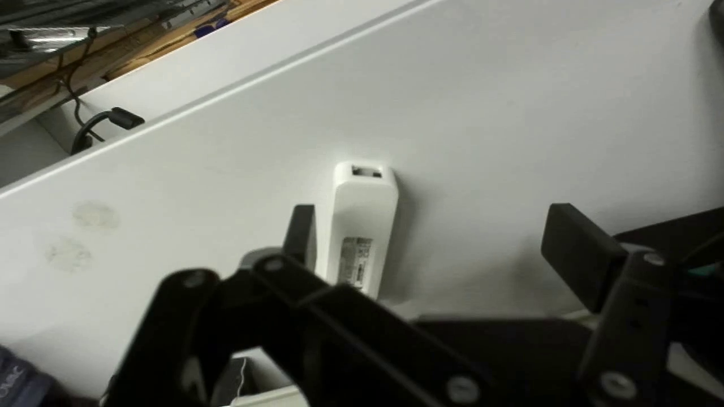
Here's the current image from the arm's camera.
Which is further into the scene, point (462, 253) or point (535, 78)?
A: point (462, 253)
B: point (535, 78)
A
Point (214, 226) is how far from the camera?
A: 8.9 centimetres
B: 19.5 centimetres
B
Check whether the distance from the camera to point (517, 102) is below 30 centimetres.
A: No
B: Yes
B
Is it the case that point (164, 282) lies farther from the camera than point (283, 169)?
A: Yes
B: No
B
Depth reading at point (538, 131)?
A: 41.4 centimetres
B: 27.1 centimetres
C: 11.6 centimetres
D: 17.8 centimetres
D
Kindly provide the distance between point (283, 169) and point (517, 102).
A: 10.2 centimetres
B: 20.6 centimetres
A
